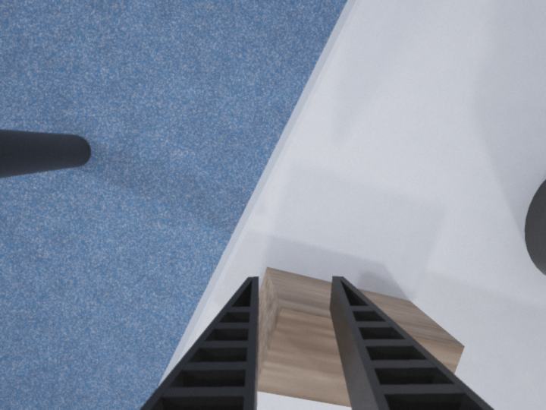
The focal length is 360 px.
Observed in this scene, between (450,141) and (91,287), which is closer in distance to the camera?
(450,141)

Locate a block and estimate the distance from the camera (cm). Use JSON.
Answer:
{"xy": [312, 342], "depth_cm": 13.3}

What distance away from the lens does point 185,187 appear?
1052mm

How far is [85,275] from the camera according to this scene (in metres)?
1.054

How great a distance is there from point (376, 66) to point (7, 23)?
1.131m

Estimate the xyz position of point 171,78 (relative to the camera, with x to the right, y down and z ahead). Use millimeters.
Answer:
(-283, -353, 998)

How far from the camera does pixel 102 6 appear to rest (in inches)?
37.25

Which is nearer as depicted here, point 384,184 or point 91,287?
point 384,184

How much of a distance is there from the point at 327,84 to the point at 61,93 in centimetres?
103.3

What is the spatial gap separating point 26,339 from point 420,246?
125.4 cm

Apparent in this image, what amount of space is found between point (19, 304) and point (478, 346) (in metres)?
1.220

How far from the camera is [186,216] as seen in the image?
3.497ft

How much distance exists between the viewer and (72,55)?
3.134ft

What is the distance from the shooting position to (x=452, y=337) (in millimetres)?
149

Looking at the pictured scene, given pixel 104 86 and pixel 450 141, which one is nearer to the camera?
pixel 450 141

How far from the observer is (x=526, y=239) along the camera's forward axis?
0.615 ft

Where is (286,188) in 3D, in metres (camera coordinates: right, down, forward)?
(0.006, -0.008, 0.167)

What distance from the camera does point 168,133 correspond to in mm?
1021
